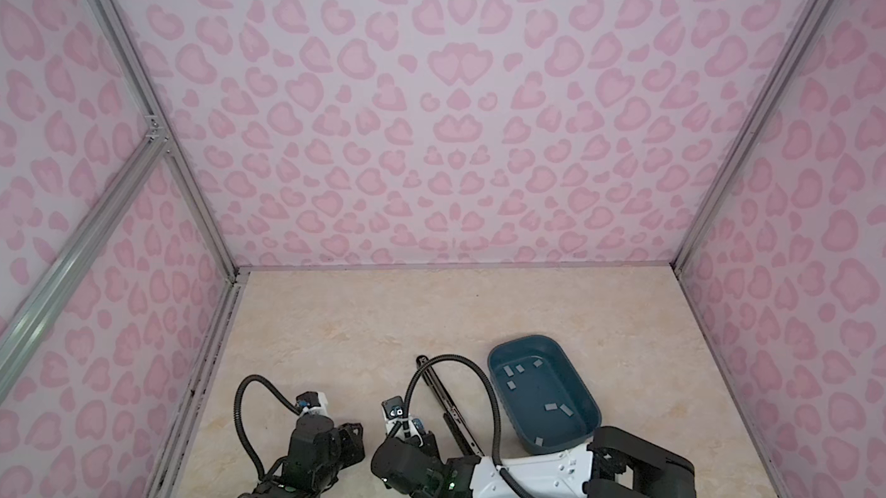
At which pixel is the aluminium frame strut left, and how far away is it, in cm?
(2, 371), 57.6 cm
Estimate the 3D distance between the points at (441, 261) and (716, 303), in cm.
67.8
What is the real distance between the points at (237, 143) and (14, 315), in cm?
53.2
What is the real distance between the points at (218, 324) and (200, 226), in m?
0.242
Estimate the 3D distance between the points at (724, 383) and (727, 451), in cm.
18.5
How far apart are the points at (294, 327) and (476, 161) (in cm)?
57.1
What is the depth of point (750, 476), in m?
0.881
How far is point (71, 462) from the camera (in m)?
0.749
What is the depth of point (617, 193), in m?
1.103
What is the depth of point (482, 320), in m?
1.128
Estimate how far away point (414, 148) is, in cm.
101.8
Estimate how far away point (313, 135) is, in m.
0.989
